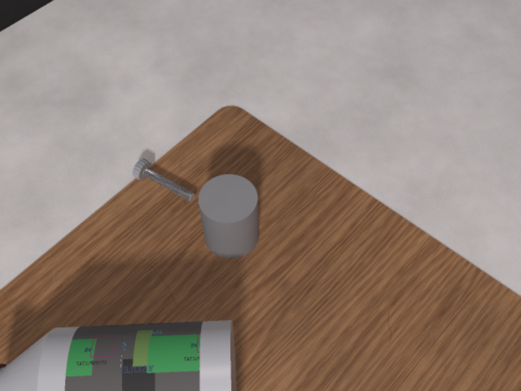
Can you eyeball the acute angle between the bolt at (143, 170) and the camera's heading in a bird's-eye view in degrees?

55 deg.

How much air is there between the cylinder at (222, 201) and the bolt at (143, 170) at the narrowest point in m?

0.017 metres.

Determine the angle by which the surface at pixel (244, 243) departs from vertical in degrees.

0 deg.

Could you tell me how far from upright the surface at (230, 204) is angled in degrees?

90 deg.

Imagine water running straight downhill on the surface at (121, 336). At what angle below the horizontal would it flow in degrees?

32 deg.

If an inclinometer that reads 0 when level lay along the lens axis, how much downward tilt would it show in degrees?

55 deg.

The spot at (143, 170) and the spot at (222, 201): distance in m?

0.080 metres.

